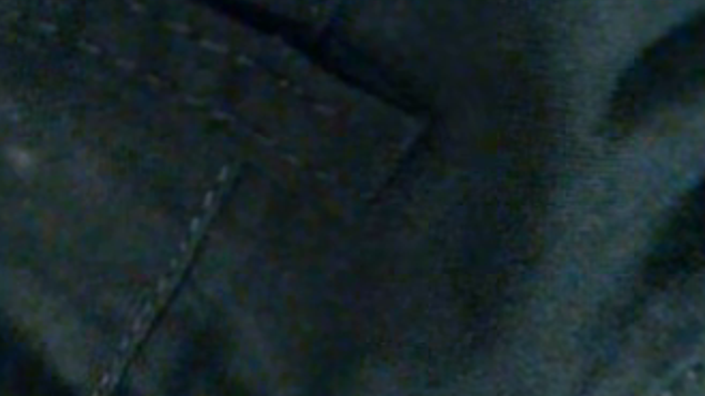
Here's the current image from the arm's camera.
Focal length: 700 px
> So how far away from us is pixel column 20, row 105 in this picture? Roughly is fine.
0.09 m
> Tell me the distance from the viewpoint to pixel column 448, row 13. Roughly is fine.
0.09 m
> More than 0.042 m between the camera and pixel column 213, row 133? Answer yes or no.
Yes
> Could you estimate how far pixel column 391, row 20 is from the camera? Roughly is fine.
0.09 m
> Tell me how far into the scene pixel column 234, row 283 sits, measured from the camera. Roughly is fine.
0.10 m
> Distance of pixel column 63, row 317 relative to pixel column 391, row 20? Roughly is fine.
0.06 m
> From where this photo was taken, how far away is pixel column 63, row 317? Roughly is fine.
0.10 m
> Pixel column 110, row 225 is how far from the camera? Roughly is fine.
0.09 m
